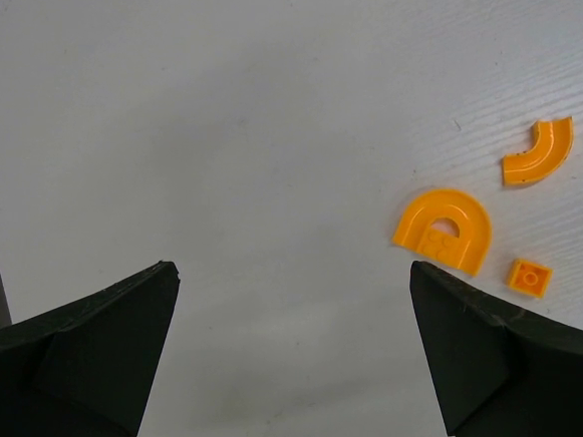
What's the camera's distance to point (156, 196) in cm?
28.1

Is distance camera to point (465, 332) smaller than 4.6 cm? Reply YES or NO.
NO.

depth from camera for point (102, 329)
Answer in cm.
9.9

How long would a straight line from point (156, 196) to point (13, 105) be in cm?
16.6

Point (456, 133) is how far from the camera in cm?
21.5

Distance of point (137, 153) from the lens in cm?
28.8

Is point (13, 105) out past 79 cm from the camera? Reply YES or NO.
NO.

